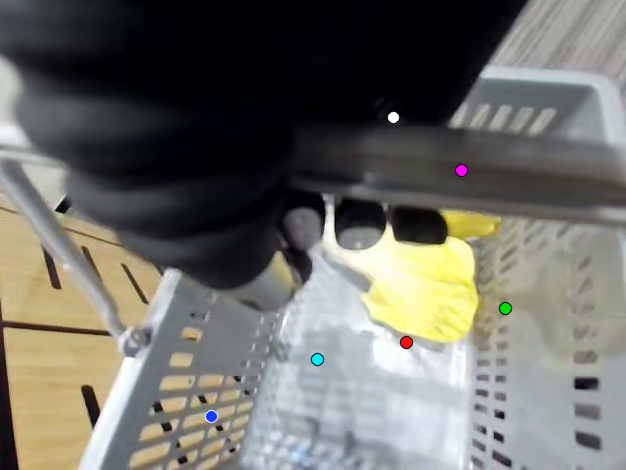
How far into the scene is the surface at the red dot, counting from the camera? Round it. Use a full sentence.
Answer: The surface at the red dot sits 13 inches from the camera.
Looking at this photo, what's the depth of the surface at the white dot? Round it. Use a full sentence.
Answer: The photo places the surface at the white dot at a depth of 3 inches.
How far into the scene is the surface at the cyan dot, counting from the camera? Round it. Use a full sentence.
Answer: The z-distance from the camera to the surface at the cyan dot is 14 inches.
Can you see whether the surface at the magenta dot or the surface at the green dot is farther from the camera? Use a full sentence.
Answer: As for the surface at the magenta dot and the surface at the green dot, the farther away is the surface at the green dot.
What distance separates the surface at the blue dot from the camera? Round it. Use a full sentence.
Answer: The distance from the camera to the surface at the blue dot comes out to 10 inches.
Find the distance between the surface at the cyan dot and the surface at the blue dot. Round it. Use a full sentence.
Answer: Going straight from the surface at the cyan dot to the surface at the blue dot covers 5 inches.
